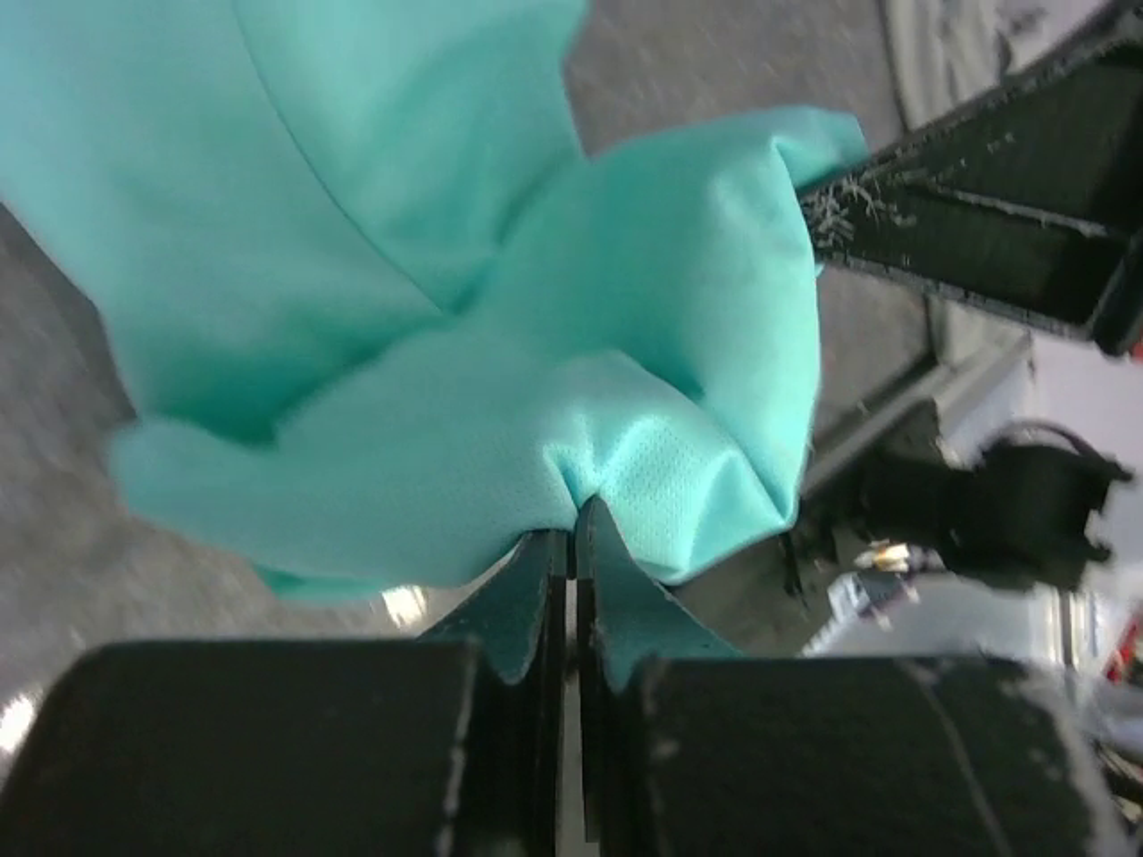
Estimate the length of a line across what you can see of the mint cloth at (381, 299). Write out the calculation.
Actual span ≈ 19.6 cm
Endpoints: (91, 299), (815, 299)
Span in the image = 815 - 91 = 724 px
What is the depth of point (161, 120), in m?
0.198
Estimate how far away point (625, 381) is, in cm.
14.1
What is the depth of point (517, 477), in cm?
12.6
